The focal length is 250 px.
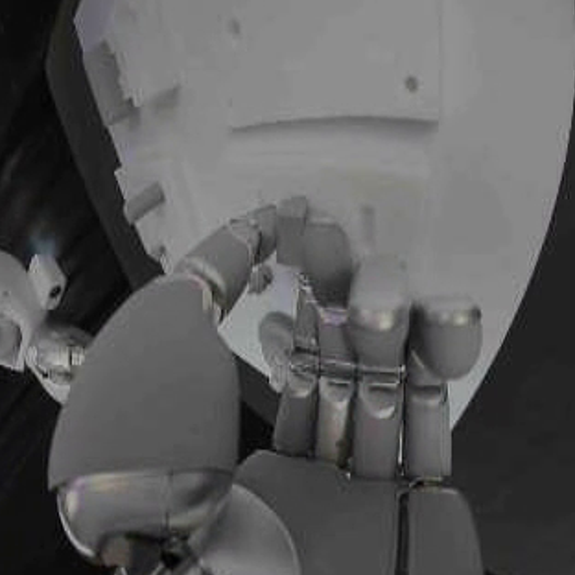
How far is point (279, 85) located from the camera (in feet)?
0.332

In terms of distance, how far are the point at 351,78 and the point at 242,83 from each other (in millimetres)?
58

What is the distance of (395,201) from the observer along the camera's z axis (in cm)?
10.1

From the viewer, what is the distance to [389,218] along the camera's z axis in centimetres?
10.6

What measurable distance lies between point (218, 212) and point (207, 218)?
0.73 inches

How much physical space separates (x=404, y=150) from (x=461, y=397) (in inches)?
5.17

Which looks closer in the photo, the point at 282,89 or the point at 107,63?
the point at 282,89

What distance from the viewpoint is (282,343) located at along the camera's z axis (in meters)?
0.200

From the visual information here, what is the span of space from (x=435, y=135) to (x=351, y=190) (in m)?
0.042

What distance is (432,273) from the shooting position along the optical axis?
112 mm

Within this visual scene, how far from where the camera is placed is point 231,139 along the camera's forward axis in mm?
142

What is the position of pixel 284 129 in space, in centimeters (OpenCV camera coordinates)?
(-0.1, -6.4, 11.9)

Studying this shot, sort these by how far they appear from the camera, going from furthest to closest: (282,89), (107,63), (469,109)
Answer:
(107,63) → (282,89) → (469,109)

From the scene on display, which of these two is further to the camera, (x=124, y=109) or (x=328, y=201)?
(x=124, y=109)

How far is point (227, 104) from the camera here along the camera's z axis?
0.415 ft

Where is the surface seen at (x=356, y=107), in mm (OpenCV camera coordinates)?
(27, -56, 88)

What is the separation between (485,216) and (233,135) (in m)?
0.135

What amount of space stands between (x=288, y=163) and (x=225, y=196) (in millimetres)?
64

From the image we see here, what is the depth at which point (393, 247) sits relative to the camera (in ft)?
0.368

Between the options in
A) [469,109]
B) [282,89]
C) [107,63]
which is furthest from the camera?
[107,63]

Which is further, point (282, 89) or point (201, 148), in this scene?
point (201, 148)

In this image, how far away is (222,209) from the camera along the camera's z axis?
7.09 inches

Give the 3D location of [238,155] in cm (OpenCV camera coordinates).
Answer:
(-2.9, -6.5, 14.5)
